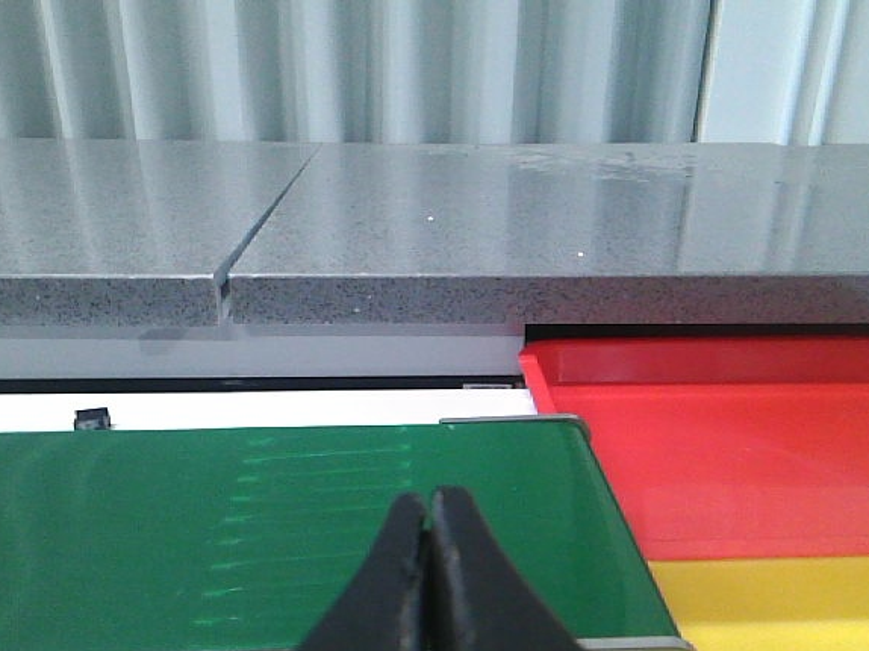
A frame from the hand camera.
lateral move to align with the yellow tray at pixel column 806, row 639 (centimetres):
right: 16.8
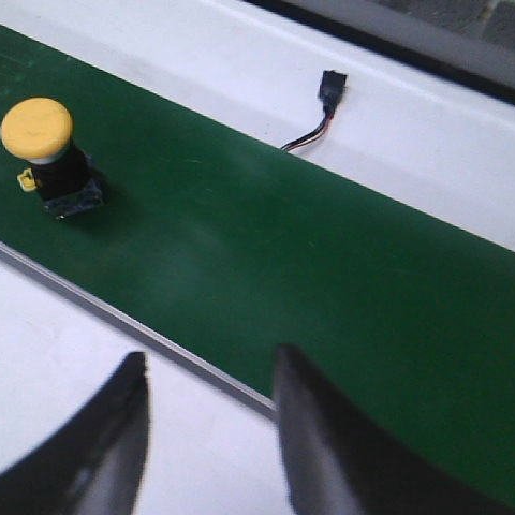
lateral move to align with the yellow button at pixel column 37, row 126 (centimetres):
left: 9.4
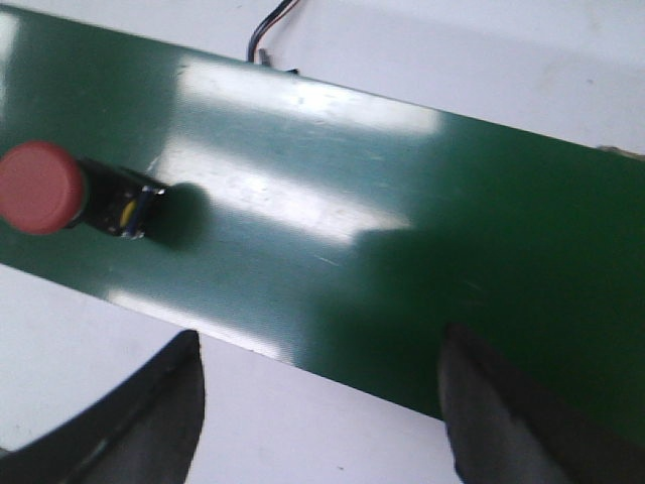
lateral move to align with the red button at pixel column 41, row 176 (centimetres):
left: 11.0
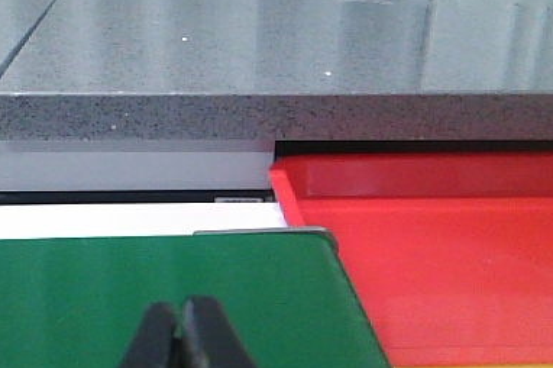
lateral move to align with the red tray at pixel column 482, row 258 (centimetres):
right: 20.3
